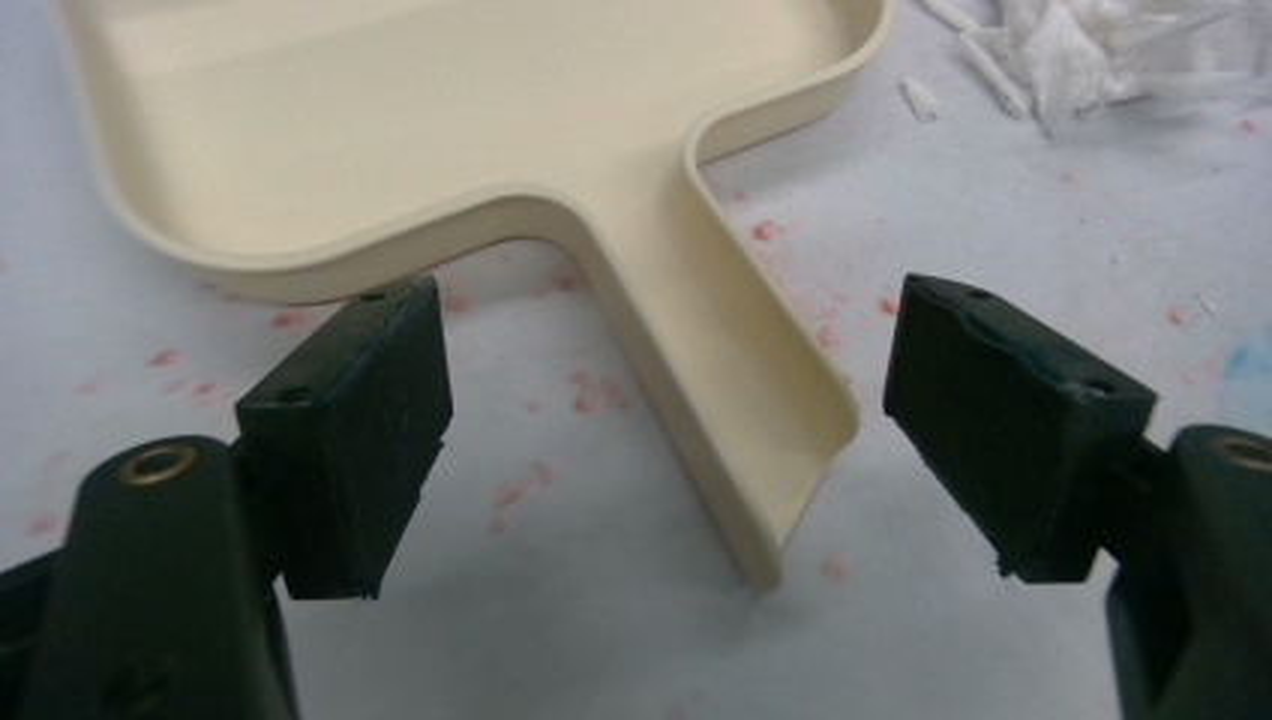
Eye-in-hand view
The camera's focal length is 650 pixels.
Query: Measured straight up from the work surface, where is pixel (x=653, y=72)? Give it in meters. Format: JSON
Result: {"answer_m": 0.00}
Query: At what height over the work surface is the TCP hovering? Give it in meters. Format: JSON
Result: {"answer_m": 0.03}
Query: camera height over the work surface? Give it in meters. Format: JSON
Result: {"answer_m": 0.12}
